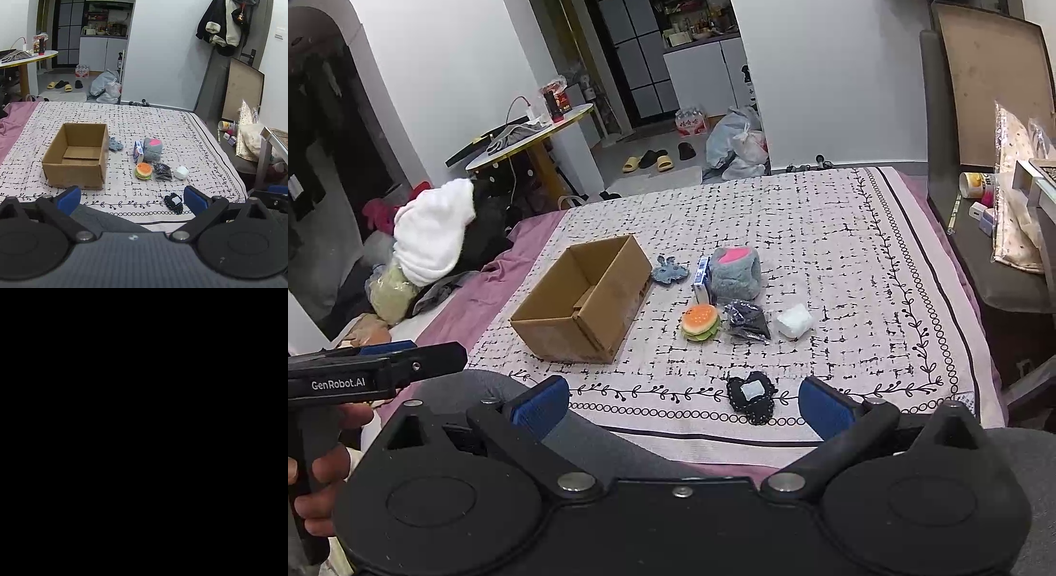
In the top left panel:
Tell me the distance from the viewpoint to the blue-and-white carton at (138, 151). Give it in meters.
approximately 0.524 meters
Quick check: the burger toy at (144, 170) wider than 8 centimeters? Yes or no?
no
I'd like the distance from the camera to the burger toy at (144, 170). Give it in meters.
approximately 0.481 meters
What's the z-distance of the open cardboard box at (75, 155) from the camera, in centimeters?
approximately 53.0 centimeters
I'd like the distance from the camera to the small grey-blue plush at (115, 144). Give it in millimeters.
approximately 583 millimeters
